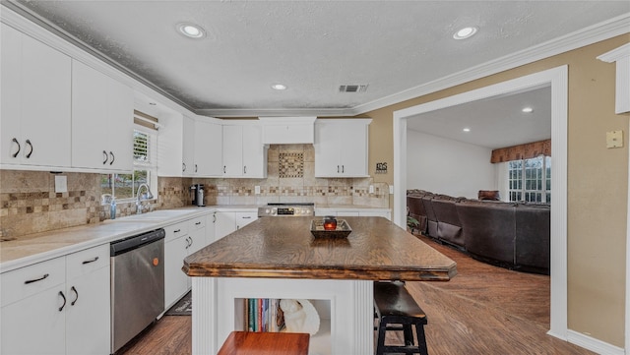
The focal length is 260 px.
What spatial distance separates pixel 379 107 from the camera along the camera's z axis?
375 centimetres

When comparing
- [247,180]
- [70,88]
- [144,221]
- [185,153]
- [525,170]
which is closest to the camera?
[70,88]

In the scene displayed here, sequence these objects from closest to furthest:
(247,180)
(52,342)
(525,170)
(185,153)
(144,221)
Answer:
(52,342)
(144,221)
(185,153)
(247,180)
(525,170)

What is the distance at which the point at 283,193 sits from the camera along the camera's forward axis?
419 cm

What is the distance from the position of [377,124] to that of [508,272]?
2.67 m

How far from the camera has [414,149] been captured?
8195 millimetres

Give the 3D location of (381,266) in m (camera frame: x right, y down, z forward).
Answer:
(0.25, 0.33, 0.98)

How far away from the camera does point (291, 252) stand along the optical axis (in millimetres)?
1183

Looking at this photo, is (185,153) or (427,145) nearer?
(185,153)

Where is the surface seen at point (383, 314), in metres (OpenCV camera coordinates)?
(0.35, 0.70, 1.35)

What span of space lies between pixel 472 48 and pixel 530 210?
7.90 ft

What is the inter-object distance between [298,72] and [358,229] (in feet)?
5.79

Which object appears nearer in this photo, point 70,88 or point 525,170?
point 70,88

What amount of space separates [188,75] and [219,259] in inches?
94.3

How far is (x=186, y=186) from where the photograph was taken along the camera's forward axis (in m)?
4.00

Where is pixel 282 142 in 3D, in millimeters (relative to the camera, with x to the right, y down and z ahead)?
(-487, -523, 3877)

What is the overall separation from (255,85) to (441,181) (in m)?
7.20

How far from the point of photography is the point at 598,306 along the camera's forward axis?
6.28 ft

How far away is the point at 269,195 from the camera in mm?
4188

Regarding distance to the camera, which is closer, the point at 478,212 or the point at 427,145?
the point at 478,212

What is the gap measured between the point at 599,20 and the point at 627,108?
0.66 meters

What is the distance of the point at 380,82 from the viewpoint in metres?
2.97

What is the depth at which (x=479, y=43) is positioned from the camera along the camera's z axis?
7.06 ft
